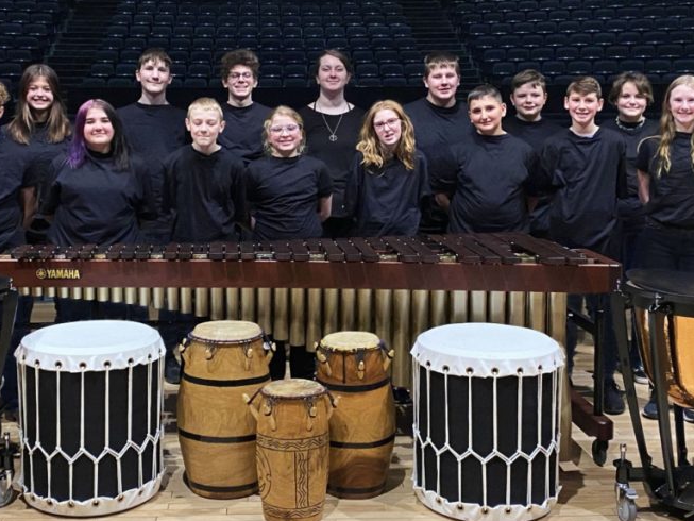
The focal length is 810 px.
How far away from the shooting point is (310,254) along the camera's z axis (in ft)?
9.56

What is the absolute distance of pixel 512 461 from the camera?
8.54ft

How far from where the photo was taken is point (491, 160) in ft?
12.6

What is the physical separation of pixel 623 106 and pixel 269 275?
254 cm

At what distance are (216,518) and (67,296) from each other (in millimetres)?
945

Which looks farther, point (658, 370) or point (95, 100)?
point (95, 100)

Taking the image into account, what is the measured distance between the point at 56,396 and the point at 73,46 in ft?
34.8

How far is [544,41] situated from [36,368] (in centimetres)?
1028

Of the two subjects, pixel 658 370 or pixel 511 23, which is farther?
pixel 511 23

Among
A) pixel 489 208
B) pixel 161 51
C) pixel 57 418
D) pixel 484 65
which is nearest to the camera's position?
pixel 57 418

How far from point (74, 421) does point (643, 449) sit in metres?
1.87

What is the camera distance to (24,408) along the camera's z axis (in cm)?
262

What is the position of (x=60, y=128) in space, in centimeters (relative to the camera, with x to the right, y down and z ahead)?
(-141, -65, 389)

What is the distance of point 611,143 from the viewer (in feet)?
12.6

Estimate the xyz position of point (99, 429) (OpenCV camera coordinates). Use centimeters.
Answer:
(-81, 55, 258)

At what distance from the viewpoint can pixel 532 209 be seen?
411 centimetres

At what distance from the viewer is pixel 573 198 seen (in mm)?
3831

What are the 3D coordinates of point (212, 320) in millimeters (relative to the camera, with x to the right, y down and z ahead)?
(-501, 223, 2967)

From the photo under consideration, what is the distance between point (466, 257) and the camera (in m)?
2.84

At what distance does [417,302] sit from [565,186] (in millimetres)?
1286

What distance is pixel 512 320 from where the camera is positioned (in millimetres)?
2939

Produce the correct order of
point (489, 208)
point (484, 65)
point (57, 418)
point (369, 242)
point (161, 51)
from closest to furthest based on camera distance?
point (57, 418)
point (369, 242)
point (489, 208)
point (161, 51)
point (484, 65)
